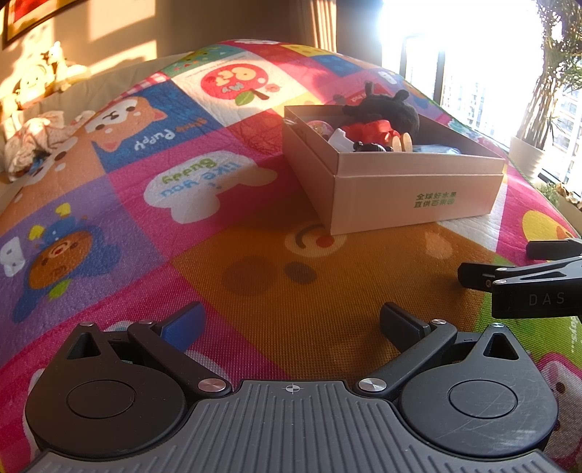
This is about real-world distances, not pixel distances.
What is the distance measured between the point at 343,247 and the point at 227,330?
105mm

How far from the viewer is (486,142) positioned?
1.596ft

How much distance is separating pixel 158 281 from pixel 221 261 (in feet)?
0.161

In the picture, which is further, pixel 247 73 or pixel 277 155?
pixel 247 73

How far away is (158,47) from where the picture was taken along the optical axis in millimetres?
992

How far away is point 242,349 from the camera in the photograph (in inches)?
5.40

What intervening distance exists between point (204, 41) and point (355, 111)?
48.15 inches

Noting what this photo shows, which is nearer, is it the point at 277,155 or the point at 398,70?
the point at 277,155

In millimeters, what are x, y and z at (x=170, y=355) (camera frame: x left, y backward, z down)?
(37, -72, 36)

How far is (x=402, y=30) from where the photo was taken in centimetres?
239.1

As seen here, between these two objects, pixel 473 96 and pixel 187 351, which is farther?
pixel 473 96

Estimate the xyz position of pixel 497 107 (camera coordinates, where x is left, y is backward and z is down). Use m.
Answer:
(-1.949, -1.812, -1.261)

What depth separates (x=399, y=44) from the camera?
2.555 meters

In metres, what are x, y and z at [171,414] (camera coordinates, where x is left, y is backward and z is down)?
(0.027, -0.048, 0.039)

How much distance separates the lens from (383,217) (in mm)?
215

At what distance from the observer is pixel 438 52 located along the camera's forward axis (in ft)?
6.683

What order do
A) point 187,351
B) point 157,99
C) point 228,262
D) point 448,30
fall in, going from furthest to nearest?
1. point 448,30
2. point 157,99
3. point 228,262
4. point 187,351

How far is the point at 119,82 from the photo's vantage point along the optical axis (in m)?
0.864

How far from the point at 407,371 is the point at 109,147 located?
0.413 m

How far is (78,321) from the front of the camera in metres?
0.138

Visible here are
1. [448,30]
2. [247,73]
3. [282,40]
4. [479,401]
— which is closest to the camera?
[479,401]

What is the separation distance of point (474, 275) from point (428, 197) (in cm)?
8.3

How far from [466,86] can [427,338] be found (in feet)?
10.019
